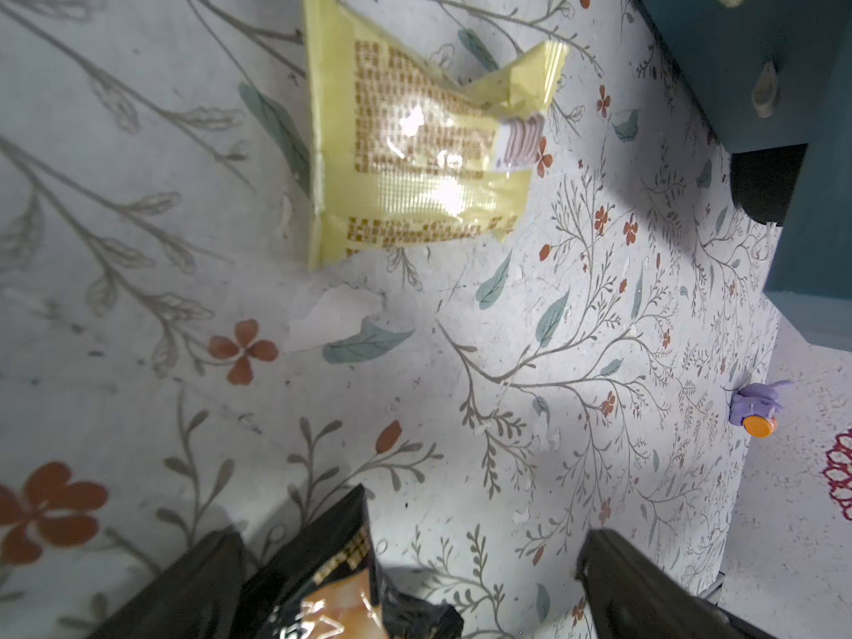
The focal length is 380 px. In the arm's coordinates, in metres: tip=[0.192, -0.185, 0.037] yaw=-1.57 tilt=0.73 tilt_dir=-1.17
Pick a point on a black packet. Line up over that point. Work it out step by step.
Black packet: pixel (322, 587)
Going straight down, the gripper lands at: (366, 498)
Offset right in the picture: about -0.020 m
Offset up in the picture: about -0.010 m
Picture right, in the arm's axes = (cos(yaw), sin(yaw)) = (cos(-1.57), sin(-1.57)) = (0.001, -1.000)
Picture up, in the arm's axes = (-sin(yaw), cos(yaw)) = (1.000, 0.001)
Move = offset right * picture right + offset up * picture up = -0.020 * (0.001, -1.000) + (-0.010) * (1.000, 0.001) = (-0.010, 0.020) m
New position = tip + move = (0.192, -0.185) + (-0.010, 0.020) = (0.182, -0.165) m
Distance to move = sqrt((-0.010)^2 + 0.020^2) = 0.022 m
Lined up before the move (within 0.02 m)? 0.022 >= 0.02, so no
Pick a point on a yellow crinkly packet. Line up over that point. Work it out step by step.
Yellow crinkly packet: pixel (424, 149)
Going straight down, the gripper lands at: (366, 498)
Offset right in the picture: about 0.008 m
Offset up in the picture: about 0.091 m
Picture right, in the arm's axes = (cos(yaw), sin(yaw)) = (cos(-1.57), sin(-1.57)) = (0.001, -1.000)
Picture up, in the arm's axes = (-sin(yaw), cos(yaw)) = (1.000, 0.001)
Move = offset right * picture right + offset up * picture up = 0.008 * (0.001, -1.000) + 0.091 * (1.000, 0.001) = (0.091, -0.008) m
New position = tip + move = (0.192, -0.185) + (0.091, -0.008) = (0.283, -0.193) m
Distance to move = sqrt(0.091^2 + (-0.008)^2) = 0.091 m
Lined up before the move (within 0.02 m)? 0.091 >= 0.02, so no
